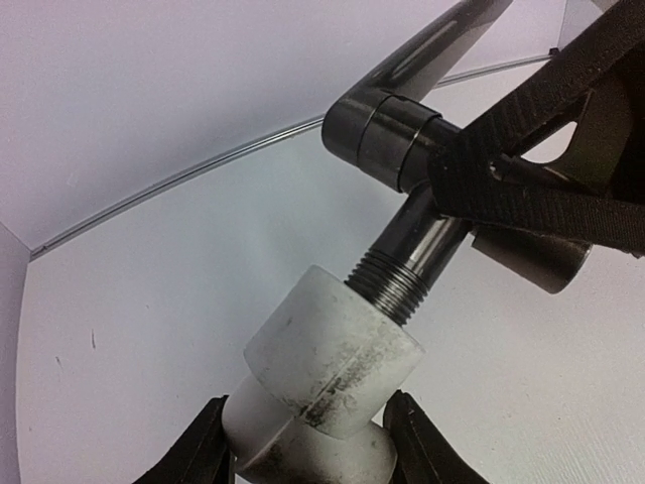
[request] the spot at <168, 96> vs the spot at <329, 259>, which is further away
A) the spot at <329, 259>
B) the spot at <168, 96>
[reply] B
[request] What is the depth value of the spot at <476, 180>?
A) 7.4 cm
B) 3.4 cm
[reply] A
[request] what is distance of the spot at <139, 378> to the camera
A) 11.6 cm
B) 29.1 cm
C) 18.4 cm
D) 7.4 cm
[reply] B
[request] Which is the closer of the two, the spot at <290, 332> or the spot at <38, 242>?
A) the spot at <290, 332>
B) the spot at <38, 242>
[reply] A
[request] Determine whether the spot at <118, 283> is positioned at a distance of less than 18 cm from the camera.
A) Yes
B) No
[reply] B
[request] If I drew a straight line from the spot at <118, 283> to the spot at <168, 96>, how long would it be?
A) 25.0 cm
B) 14.9 cm
C) 8.8 cm
D) 41.9 cm
[reply] A
[request] From the spot at <38, 242>, how far is the spot at <290, 332>?
A) 61.8 cm
B) 29.4 cm
[reply] A
